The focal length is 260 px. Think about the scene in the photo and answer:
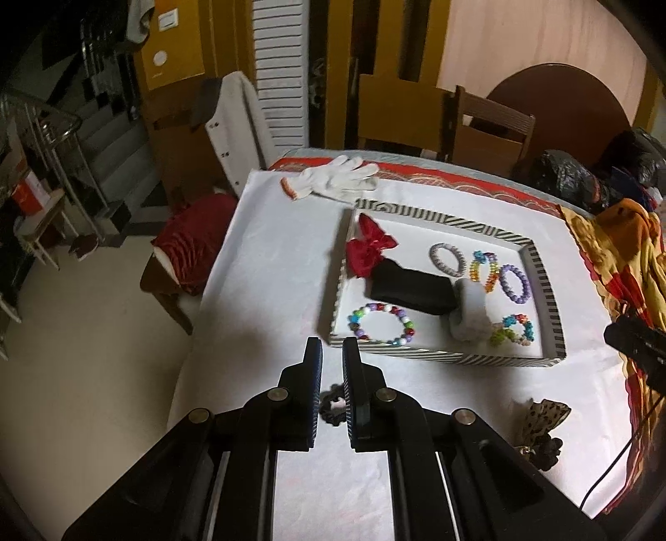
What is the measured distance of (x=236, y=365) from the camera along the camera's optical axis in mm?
264

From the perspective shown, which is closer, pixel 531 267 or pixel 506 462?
pixel 506 462

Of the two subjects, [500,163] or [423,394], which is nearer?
[423,394]

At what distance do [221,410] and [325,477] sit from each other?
5.15 inches

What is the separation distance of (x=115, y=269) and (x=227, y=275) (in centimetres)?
162.4

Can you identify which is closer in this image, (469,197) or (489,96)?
(469,197)

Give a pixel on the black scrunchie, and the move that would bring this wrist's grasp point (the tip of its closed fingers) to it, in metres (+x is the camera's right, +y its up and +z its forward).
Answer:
(331, 413), offset (-0.002, -0.101, 0.103)

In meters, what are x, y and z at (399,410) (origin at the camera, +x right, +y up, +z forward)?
(0.020, -0.041, 0.071)

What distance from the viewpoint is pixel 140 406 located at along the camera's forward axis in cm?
83.4

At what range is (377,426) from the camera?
0.071 metres

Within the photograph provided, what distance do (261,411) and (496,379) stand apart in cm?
30.7

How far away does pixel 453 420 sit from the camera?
0.062 metres

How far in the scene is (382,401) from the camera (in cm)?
7.5

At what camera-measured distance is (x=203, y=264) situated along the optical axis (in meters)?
0.753

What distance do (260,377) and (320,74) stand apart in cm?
115.4

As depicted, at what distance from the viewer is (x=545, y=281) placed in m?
0.309

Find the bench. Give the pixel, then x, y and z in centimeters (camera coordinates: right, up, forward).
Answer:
[271,257], at (-8.9, 3.1, 35.5)

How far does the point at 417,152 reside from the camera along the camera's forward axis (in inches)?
38.33

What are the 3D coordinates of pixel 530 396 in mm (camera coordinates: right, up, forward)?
(263, -156, 239)
